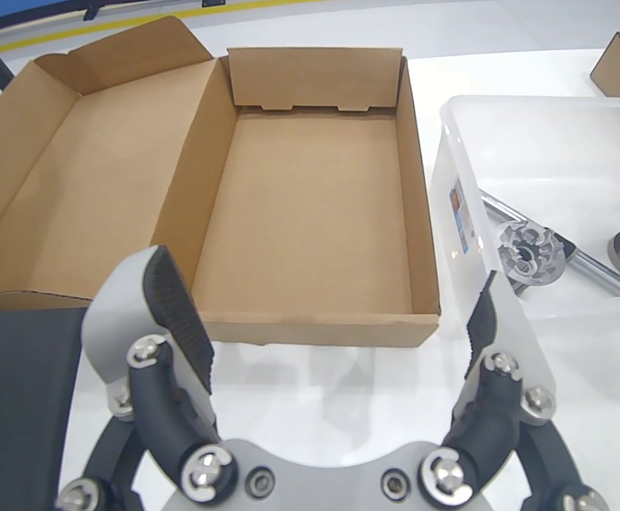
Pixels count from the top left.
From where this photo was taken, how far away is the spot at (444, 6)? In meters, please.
Close to 1.407 m.
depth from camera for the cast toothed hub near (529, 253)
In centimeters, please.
Around 25.4 cm.
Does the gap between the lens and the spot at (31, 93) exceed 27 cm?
yes
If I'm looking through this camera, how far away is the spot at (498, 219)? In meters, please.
Approximately 0.319 m.
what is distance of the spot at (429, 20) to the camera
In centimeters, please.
It's roughly 134.8 cm from the lens.
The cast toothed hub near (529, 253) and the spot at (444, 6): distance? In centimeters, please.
About 165.5 cm.
